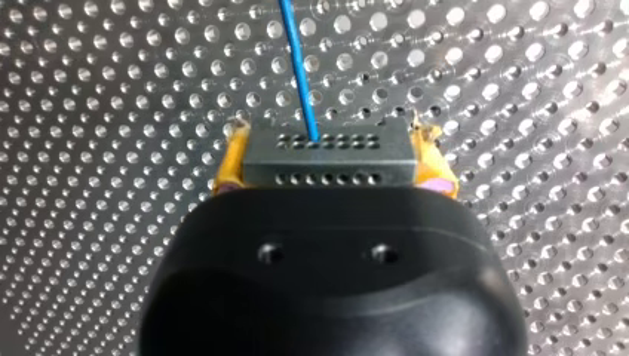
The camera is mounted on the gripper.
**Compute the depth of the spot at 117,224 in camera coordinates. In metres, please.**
0.354 m

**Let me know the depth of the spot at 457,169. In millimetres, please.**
266 mm

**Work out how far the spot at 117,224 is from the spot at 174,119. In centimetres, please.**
11.1 cm

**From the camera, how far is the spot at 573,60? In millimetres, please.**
227 mm

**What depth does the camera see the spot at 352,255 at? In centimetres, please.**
7.6 cm

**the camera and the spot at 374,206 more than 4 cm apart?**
yep

